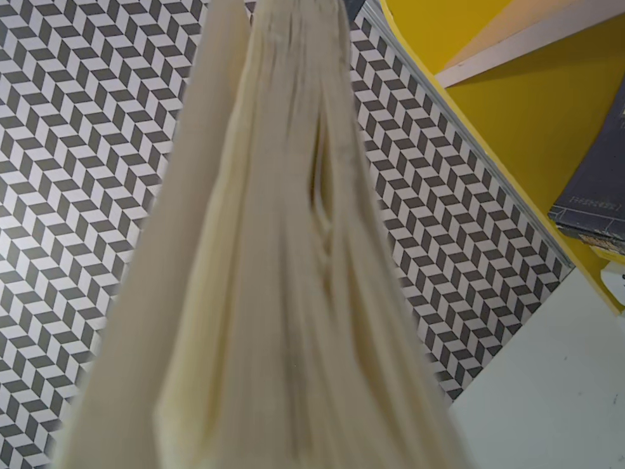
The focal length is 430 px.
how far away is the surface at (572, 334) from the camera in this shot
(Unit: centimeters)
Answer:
Approximately 63.9 cm
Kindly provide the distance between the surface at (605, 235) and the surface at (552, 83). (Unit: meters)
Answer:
Approximately 0.104 m
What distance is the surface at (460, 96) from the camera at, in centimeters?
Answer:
Approximately 31.9 cm
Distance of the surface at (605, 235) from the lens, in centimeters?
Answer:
Approximately 30.5 cm
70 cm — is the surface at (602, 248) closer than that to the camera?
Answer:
Yep
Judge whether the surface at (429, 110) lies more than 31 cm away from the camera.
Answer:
Yep
